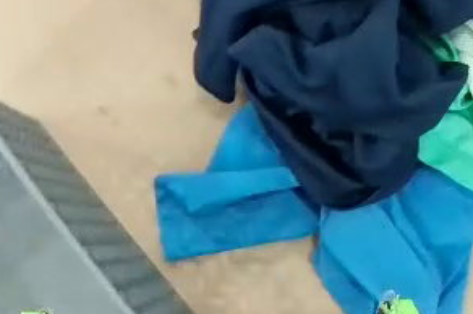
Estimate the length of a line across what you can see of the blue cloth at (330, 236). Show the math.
Actual size ≈ 22.9 cm
Opposite edges: (157, 176), (466, 283)
Size in the image = √((466 − 157)² + (283 − 176)²) = 327 px
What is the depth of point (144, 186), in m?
0.439
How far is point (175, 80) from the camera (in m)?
0.443
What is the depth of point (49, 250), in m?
0.439
